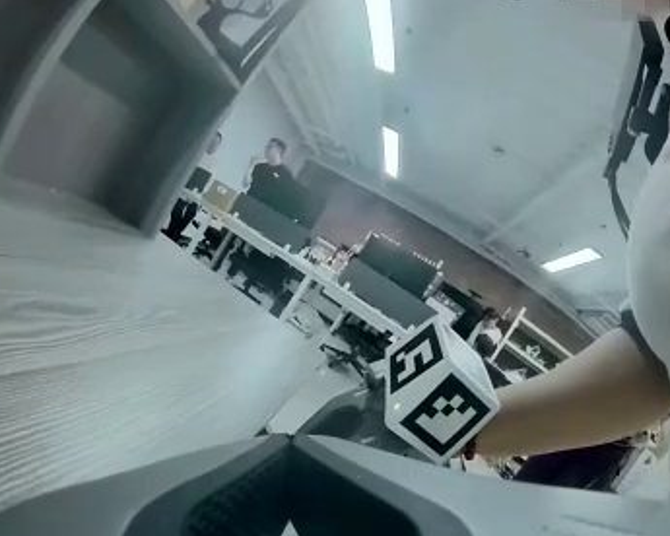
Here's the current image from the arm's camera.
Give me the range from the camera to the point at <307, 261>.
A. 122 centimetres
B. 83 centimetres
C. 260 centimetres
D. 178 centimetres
C. 260 centimetres
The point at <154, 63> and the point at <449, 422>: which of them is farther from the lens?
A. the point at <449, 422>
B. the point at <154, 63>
B. the point at <154, 63>
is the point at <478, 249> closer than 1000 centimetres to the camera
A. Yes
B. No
A. Yes
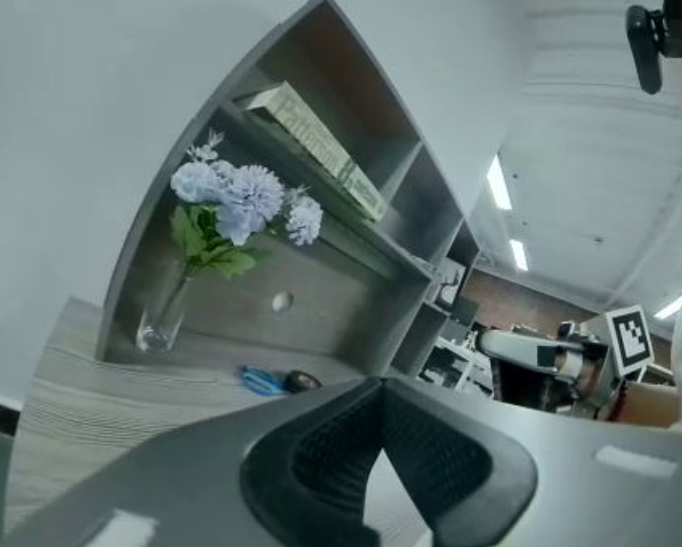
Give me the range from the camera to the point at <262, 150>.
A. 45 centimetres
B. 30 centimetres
B. 30 centimetres
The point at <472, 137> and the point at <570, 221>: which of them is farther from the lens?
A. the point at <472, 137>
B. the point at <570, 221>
B. the point at <570, 221>
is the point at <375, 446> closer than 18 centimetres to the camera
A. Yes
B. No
A. Yes
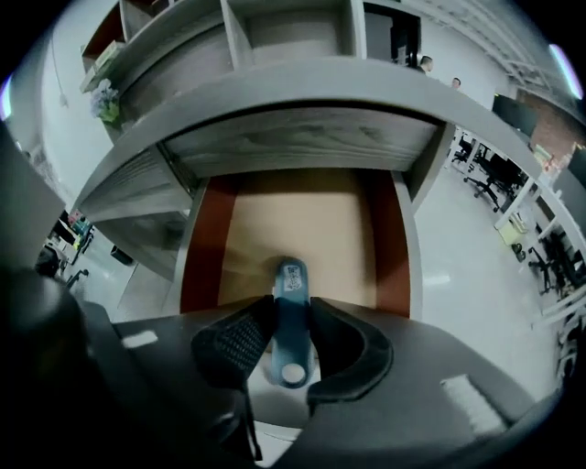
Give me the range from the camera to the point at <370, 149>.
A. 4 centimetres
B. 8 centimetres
B. 8 centimetres
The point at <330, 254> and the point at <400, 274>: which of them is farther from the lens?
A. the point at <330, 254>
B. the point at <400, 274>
A. the point at <330, 254>
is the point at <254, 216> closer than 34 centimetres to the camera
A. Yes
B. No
A. Yes
